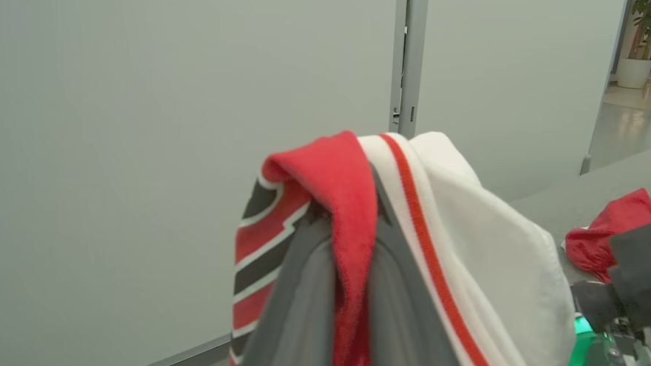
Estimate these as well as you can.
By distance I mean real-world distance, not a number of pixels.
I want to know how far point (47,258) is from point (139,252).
12.2 centimetres

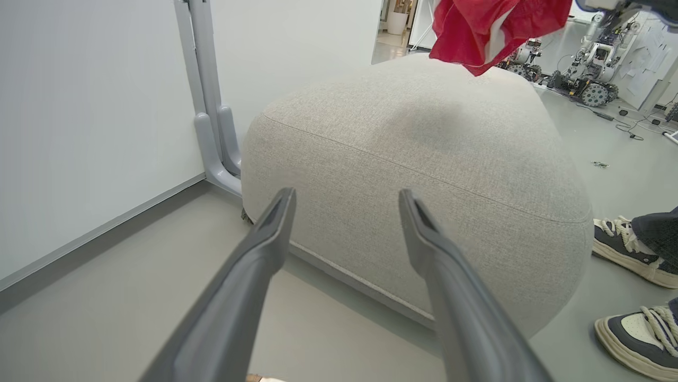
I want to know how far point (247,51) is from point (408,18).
478.9 centimetres

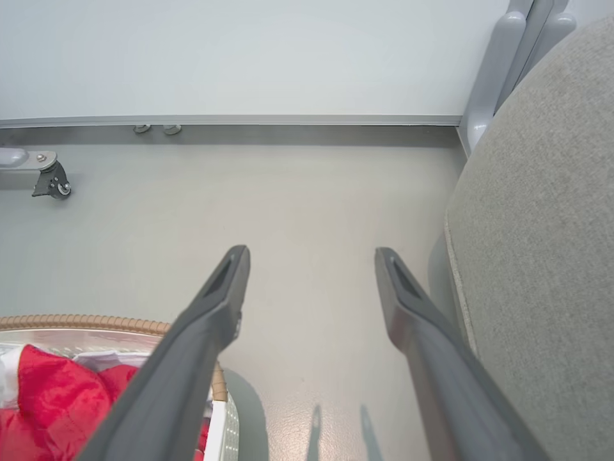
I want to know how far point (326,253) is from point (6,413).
39.0 centimetres

